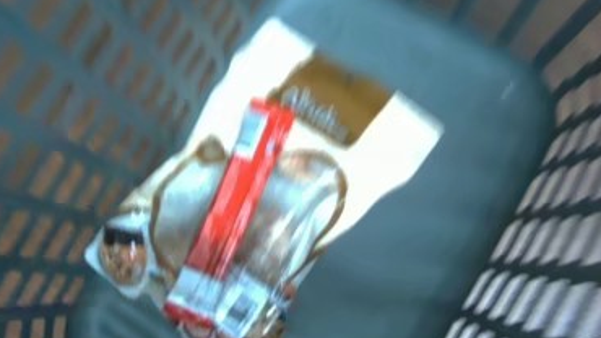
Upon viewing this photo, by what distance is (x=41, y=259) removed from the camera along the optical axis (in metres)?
0.30

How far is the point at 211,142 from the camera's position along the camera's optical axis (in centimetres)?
38.1

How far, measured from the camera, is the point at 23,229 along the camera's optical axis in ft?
0.92

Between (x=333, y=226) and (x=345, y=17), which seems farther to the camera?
(x=345, y=17)

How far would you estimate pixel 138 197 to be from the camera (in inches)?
14.49

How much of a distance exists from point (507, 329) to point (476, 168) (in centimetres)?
13.5

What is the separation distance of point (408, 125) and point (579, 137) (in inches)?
4.27

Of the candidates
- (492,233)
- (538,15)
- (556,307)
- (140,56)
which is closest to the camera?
(556,307)

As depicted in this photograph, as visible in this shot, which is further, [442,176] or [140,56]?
[442,176]

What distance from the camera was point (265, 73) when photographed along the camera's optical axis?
1.286ft

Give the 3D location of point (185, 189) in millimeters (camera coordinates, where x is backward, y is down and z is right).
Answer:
(-373, 15, -82)

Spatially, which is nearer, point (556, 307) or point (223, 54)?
point (556, 307)

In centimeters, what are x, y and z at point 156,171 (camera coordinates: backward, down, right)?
(-37.7, 0.2, -10.4)

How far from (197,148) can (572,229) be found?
24.5cm

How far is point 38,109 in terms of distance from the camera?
0.811ft

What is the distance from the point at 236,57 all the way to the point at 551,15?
0.21 meters

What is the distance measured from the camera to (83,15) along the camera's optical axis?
24.3cm

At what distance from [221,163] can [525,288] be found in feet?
0.69

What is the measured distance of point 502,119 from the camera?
383mm

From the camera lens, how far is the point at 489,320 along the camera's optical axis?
296mm

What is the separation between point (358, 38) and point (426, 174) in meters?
0.12

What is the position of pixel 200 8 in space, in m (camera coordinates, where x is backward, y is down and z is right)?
(-0.328, -0.099, -0.062)

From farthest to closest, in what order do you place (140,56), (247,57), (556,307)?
(247,57), (140,56), (556,307)
